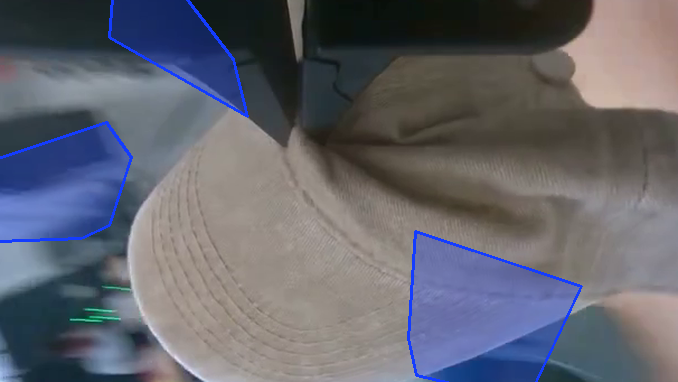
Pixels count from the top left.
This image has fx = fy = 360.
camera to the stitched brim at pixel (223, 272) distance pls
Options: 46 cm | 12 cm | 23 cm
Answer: 12 cm
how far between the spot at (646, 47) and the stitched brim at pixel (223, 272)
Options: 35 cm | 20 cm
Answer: 35 cm
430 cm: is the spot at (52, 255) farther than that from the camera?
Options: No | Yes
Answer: No
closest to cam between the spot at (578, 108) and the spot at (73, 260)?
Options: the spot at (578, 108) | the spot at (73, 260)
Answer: the spot at (578, 108)
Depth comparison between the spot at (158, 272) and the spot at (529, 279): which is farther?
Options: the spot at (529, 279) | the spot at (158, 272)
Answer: the spot at (158, 272)
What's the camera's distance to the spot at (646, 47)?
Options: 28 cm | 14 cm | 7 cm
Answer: 28 cm
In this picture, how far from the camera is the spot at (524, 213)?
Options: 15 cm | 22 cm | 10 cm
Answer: 10 cm
